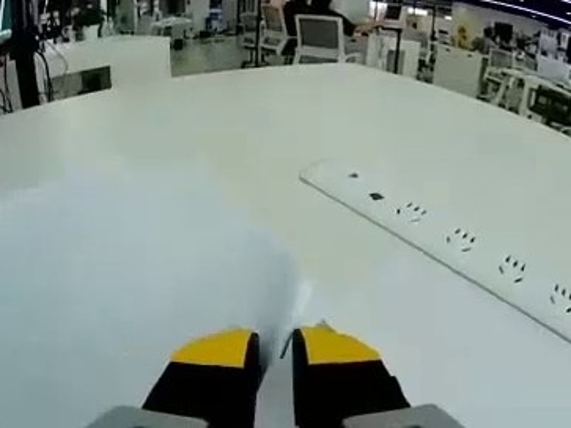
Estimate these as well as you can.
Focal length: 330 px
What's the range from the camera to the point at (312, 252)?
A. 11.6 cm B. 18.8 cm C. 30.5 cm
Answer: B
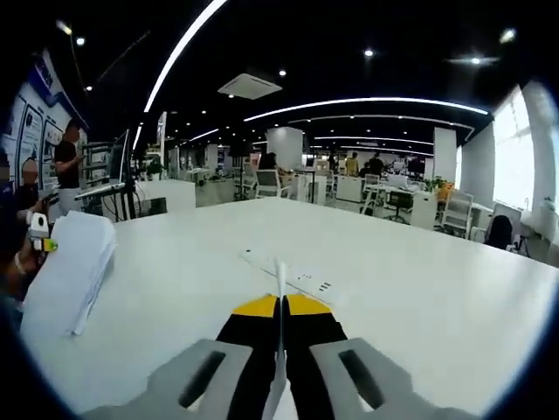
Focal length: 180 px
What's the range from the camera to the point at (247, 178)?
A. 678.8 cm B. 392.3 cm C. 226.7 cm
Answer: B
